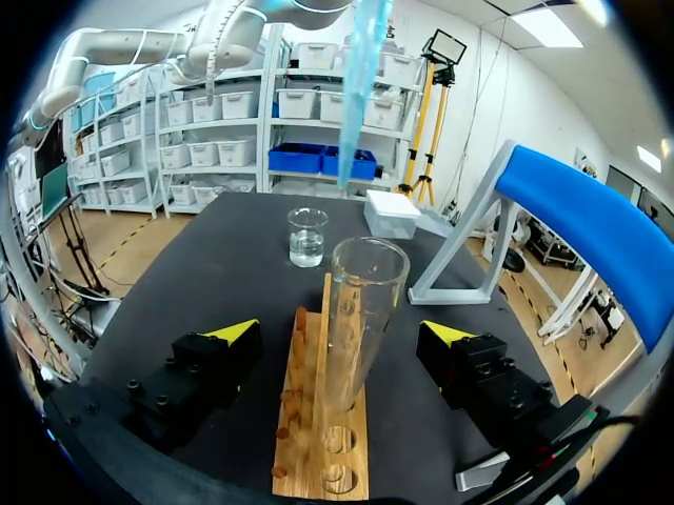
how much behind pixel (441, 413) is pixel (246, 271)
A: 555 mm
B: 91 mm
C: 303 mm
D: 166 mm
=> D
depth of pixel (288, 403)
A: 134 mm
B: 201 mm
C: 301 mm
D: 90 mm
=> A
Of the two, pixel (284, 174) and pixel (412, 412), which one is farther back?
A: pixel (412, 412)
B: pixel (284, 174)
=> B
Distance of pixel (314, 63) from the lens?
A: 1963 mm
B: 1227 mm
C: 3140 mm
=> B
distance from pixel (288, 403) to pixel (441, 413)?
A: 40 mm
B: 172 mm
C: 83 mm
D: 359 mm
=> B
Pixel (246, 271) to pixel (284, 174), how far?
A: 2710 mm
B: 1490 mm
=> B
